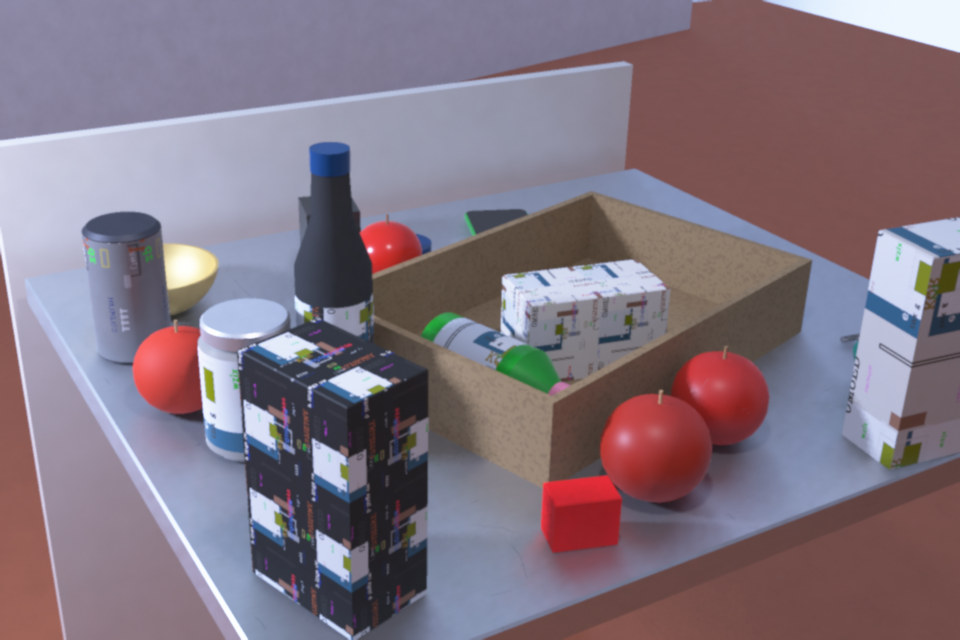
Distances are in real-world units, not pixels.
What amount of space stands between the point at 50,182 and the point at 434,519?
2.031ft

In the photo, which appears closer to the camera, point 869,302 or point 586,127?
point 869,302

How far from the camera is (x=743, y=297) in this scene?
1036mm

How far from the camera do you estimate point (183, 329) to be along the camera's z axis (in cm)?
97.0

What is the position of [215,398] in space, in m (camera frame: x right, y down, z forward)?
(-0.197, 0.059, 0.895)

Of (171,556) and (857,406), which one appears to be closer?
(857,406)

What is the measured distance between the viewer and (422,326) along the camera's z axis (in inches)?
44.22

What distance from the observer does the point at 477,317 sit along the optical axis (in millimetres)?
1153

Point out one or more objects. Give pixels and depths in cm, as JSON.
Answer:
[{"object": "box", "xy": [585, 313], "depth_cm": 101.8}, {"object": "can", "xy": [125, 282], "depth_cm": 101.8}]

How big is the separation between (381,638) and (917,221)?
3.26m

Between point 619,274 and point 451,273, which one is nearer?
point 619,274

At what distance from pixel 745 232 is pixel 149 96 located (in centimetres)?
303.3

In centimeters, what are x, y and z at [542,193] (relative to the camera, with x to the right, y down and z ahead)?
(7.7, -15.6, 148.3)

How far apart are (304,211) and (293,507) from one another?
56.6 centimetres

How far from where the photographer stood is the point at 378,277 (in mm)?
1057

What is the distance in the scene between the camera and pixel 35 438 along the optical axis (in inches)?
52.37

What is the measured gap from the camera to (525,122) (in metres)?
1.50

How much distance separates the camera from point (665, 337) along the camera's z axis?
96.3 cm
